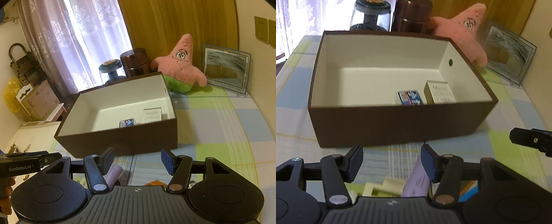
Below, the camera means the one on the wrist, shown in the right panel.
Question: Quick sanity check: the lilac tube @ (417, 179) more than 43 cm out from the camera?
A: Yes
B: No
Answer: B: No

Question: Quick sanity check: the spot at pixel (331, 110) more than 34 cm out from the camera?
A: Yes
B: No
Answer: B: No

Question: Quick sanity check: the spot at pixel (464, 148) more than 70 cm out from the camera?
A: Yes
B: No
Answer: B: No

